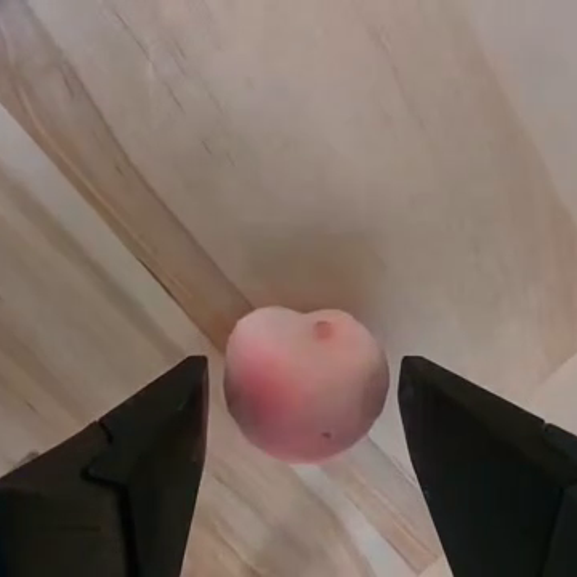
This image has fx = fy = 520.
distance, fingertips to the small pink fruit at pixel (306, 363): 0.014 m
